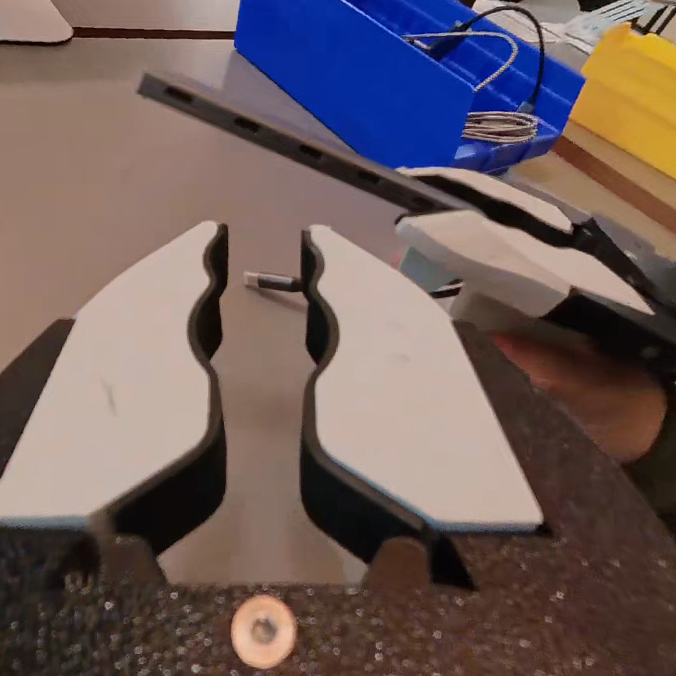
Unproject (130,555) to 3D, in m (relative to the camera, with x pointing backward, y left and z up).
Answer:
(-0.059, 0.024, -0.024)

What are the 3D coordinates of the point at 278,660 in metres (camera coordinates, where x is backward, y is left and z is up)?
(-0.053, 0.006, -0.030)

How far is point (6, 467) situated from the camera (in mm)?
65

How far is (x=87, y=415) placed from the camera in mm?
73

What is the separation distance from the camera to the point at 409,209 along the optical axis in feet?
0.58

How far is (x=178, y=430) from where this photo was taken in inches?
2.87

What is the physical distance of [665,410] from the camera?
23.5 centimetres

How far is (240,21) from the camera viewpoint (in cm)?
48.3

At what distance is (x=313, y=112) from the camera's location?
1.548 ft

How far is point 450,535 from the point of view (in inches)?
2.66

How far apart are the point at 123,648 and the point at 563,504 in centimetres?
5.3

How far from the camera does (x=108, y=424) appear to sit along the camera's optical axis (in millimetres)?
72

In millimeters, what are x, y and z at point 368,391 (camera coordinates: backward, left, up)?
(-83, -4, -7)
